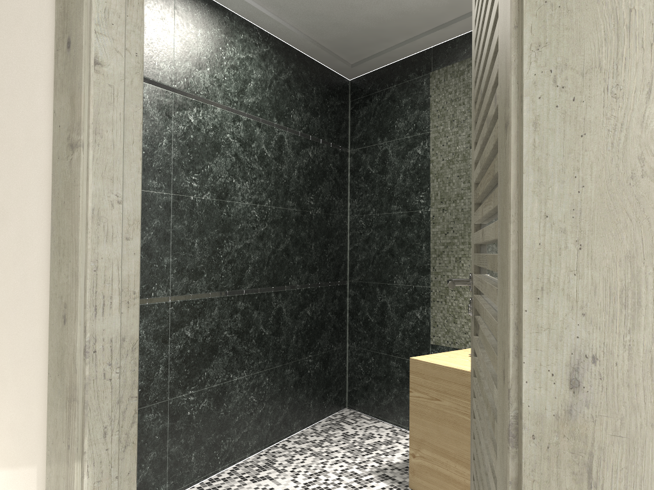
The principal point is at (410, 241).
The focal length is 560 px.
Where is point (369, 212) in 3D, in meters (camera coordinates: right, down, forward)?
(-0.34, -0.23, 4.54)

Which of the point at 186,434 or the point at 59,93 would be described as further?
the point at 186,434

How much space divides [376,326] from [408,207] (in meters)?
1.00

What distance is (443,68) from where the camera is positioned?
3.91 m

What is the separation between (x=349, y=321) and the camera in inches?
186

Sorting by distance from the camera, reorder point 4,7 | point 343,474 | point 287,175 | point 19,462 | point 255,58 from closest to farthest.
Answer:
point 19,462 < point 4,7 < point 343,474 < point 255,58 < point 287,175

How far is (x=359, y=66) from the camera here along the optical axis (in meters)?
4.45

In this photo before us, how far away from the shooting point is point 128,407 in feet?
4.87

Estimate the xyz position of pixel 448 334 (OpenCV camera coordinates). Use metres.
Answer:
(0.26, 0.64, 3.82)

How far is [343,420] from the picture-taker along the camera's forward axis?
4.36 metres

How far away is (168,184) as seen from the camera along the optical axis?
2.97 metres

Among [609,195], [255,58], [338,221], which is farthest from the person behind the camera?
[338,221]

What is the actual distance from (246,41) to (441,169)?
1.52 m

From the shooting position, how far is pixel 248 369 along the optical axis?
3569 mm

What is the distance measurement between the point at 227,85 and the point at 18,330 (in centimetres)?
217

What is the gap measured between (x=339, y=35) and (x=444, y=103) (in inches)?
34.1

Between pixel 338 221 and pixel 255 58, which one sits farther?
pixel 338 221

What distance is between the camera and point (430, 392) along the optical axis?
3009 mm

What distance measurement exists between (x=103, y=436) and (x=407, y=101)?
3279mm

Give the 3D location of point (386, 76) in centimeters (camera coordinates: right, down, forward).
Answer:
(-19, -130, 441)

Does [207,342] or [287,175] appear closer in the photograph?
[207,342]

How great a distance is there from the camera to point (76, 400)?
138 centimetres

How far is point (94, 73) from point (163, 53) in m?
1.73
